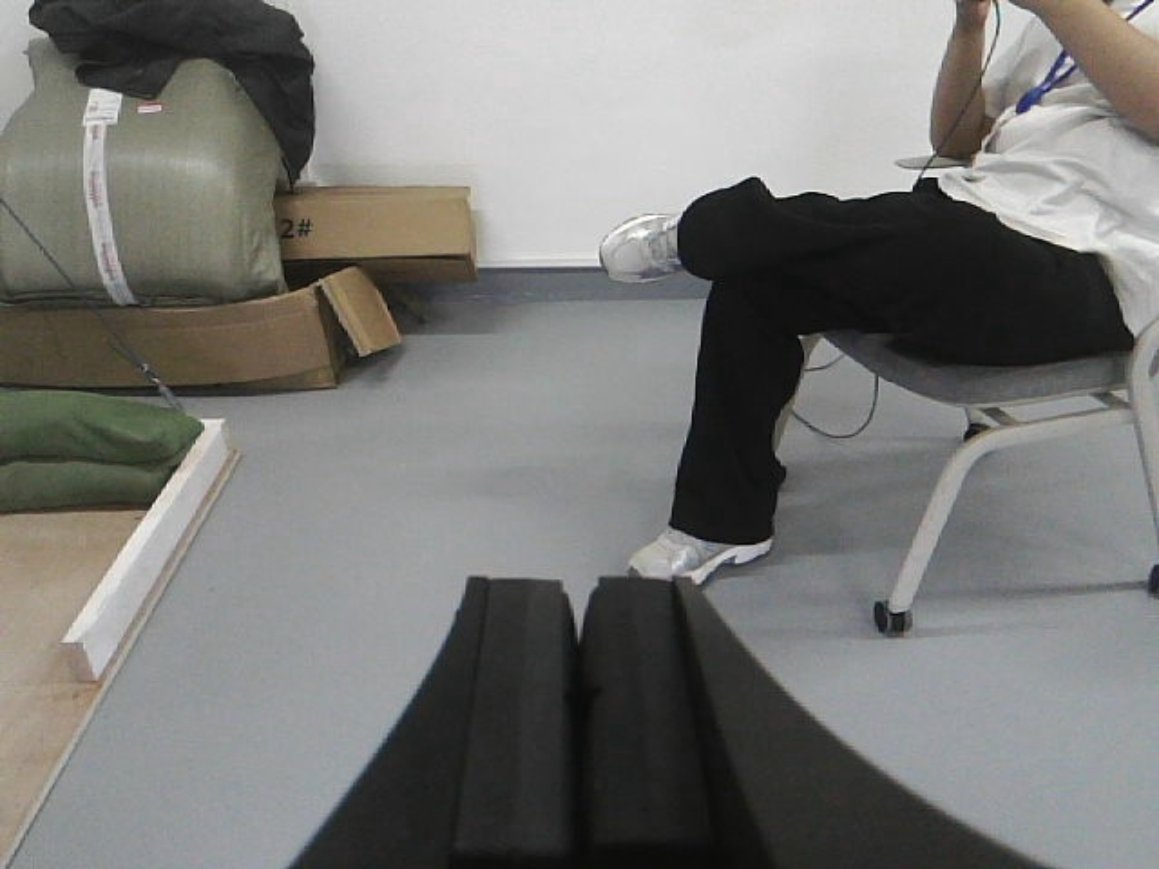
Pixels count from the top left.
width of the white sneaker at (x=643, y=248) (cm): 12.5
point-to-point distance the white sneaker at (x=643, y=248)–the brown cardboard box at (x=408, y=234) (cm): 99.4
